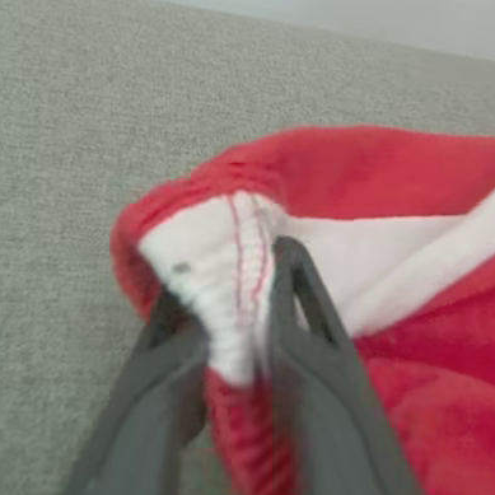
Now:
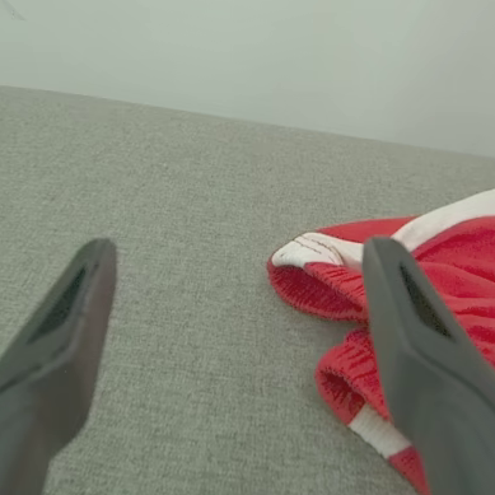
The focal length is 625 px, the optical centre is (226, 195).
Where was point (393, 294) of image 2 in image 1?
on the gripper
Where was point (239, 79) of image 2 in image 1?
out of view
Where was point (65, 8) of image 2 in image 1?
out of view
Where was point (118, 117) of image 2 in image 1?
out of view
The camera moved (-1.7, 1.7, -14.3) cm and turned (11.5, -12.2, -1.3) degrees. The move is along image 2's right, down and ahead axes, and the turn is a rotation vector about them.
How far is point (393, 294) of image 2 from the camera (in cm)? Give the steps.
In image 1: it moves with the camera, so can't triangulate
Depth by eye ≈ 9.0 cm
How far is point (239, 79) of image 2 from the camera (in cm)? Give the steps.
In image 1: out of view, so can't triangulate
Depth by eye ≈ 55.2 cm
